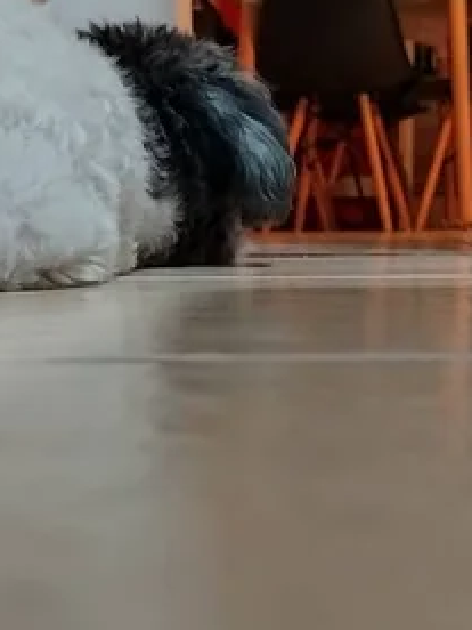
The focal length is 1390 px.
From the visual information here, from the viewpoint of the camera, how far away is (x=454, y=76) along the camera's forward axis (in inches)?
158

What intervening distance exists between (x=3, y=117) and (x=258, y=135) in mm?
408

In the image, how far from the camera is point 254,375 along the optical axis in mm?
563

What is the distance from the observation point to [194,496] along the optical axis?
1.11 feet

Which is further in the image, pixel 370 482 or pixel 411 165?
pixel 411 165

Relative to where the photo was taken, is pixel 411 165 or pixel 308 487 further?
pixel 411 165

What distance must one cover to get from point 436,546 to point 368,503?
1.8 inches

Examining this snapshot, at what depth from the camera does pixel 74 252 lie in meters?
1.06

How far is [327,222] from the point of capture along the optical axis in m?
5.26

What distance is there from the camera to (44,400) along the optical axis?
49 centimetres

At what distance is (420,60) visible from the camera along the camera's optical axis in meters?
6.53

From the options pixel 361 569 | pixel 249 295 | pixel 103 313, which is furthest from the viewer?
pixel 249 295

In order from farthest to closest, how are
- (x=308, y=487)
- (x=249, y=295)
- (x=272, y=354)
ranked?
(x=249, y=295) → (x=272, y=354) → (x=308, y=487)

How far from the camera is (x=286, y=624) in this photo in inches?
9.3

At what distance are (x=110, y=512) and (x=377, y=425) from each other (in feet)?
0.46

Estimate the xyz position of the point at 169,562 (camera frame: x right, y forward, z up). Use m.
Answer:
(-0.01, 0.28, -0.05)

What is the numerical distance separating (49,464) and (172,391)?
14 cm

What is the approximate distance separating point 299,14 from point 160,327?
3.42 m

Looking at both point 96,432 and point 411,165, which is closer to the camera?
point 96,432

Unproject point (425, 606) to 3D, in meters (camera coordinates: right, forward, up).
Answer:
(0.03, 0.24, -0.05)

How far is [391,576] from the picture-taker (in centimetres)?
26

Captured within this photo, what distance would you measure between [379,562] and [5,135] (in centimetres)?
80

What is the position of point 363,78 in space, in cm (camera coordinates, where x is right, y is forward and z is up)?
(38, 418, 71)
